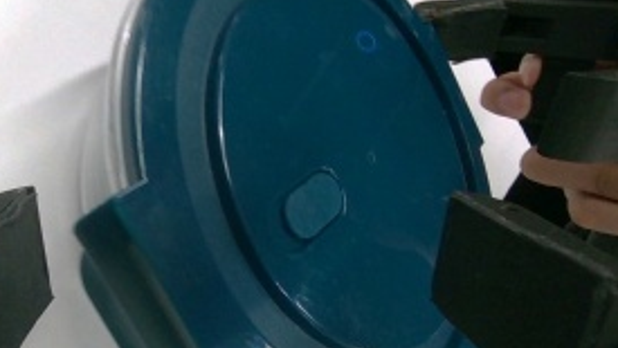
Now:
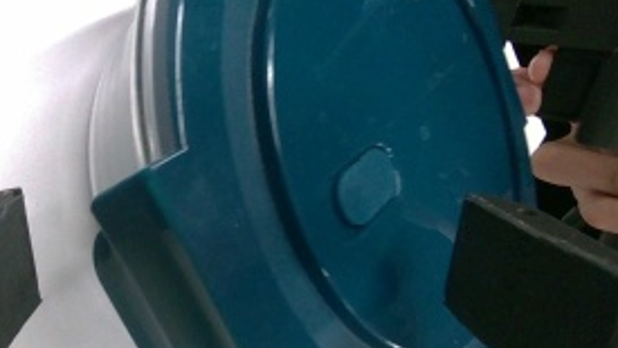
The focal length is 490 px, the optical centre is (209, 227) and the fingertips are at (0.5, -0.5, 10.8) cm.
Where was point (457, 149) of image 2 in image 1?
[409, 171]
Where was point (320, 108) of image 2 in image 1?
[267, 142]
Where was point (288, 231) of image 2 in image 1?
[241, 245]
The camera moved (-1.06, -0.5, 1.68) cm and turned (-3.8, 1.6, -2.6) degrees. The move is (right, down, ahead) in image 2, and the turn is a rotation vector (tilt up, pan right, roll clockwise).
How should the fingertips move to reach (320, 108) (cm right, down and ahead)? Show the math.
Match in image 1: (267, 142)
Lens distortion: small
Without the rotation = (267, 142) rotated by (3.8, -1.6, 2.6) degrees = (258, 111)
Shift in x = 258 - 320 = -62 px
Pixels from centre = 258 - 209 = 49 px
Depth = (focal length · move right - pixels from centre · move ahead) / shift = (490 · (-1.06) - 49 · 1.68) / (-62) = (-519.4 - 82.32) / (-62) = -601.72 / (-62) = 9.7 cm
Right of the camera = (x - centre x) · depth / focal length = (320 - 209) · 9.7 / 490 = 2.2 cm
Down from the camera = (y - centre y) · depth / focal length = (108 - 227) · 9.7 / 490 = -2.4 cm
From the fingertips = (right, down, depth) - fingertips = (2.2, -2.4, 9.7) - (0.5, -0.5, 10.8) = (1.7, -1.9, -1.1) cm
If I closed now, would that point be between the fingertips? no
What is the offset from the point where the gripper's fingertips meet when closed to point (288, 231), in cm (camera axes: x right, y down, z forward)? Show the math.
Match in image 1: (241, 245)
Lens distortion: small
Without the rotation = (241, 245) rotated by (3.8, -1.6, 2.6) degrees = (227, 214)
Shift in x = 227 - 288 = -61 px
Pixels from centre = 227 - 209 = 18 px
Depth = (focal length · move right - pixels from centre · move ahead) / shift = (490 · (-1.06) - 18 · 1.68) / (-61) = (-519.4 - 30.24) / (-61) = -549.64 / (-61) = 9.0 cm
Right of the camera = (x - centre x) · depth / focal length = (288 - 209) · 9.0 / 490 = 1.5 cm
Down from the camera = (y - centre y) · depth / focal length = (231 - 227) · 9.0 / 490 = 0.1 cm
From the fingertips = (right, down, depth) - fingertips = (1.5, 0.1, 9.0) - (0.5, -0.5, 10.8) = (1.0, 0.6, -1.8) cm
If I closed now, would that point be between the fingertips? yes
